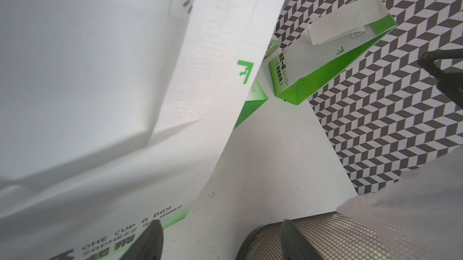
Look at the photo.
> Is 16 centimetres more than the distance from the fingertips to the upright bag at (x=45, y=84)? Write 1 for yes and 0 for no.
1
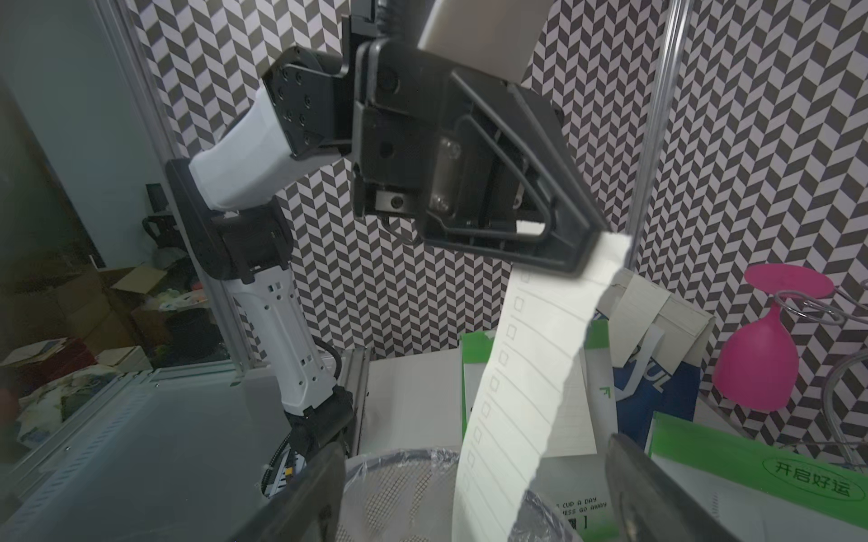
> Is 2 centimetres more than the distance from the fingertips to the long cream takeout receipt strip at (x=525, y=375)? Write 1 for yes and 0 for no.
0
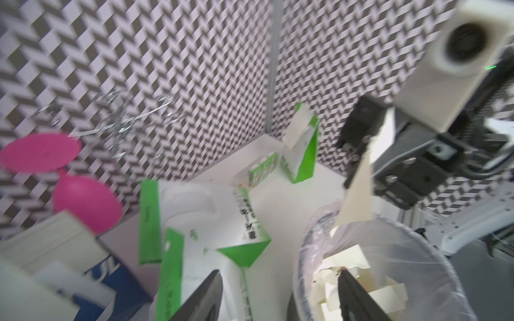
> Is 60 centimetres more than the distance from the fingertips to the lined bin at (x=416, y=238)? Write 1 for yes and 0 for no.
1
